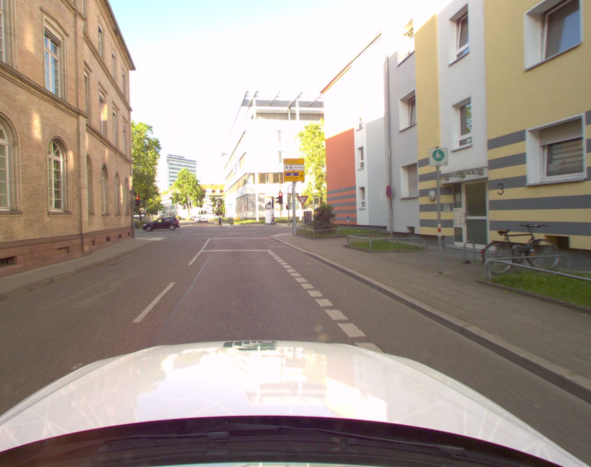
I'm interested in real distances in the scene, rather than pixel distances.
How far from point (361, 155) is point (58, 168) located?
749 inches

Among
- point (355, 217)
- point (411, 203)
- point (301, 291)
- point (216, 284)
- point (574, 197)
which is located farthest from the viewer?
point (355, 217)

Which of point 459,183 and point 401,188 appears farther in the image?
point 401,188

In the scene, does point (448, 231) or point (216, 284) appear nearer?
point (216, 284)

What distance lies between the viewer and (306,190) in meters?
49.6

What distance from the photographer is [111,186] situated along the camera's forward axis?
18202mm

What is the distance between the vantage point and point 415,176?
46.1 feet

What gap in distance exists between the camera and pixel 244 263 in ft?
34.4

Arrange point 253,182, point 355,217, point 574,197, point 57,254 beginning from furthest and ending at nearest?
point 253,182 → point 355,217 → point 57,254 → point 574,197

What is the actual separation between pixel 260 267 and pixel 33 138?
8466 millimetres

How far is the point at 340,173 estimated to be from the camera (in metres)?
27.1

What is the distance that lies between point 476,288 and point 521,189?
399 cm

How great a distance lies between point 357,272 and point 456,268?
229 centimetres

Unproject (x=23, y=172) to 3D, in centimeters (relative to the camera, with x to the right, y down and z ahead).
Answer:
(-842, -185, 891)

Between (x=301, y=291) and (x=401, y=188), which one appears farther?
(x=401, y=188)

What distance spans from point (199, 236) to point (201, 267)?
56.0 ft

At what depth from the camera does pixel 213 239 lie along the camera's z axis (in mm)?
21525

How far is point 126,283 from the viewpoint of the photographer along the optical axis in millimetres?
7499

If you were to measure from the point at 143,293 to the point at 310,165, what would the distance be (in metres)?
39.1

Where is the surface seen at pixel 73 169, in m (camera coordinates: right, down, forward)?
(-8.94, -2.52, 11.86)

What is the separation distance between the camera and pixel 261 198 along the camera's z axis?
58.8m

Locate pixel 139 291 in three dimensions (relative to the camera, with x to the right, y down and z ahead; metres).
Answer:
(-3.35, 1.23, 6.64)

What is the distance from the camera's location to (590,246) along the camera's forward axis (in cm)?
769
